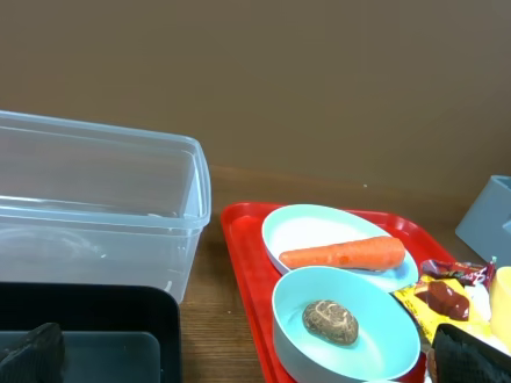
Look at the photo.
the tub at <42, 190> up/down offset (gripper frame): down: 9.4cm
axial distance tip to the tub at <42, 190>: 31.7cm
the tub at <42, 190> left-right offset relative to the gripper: left: 23.5cm
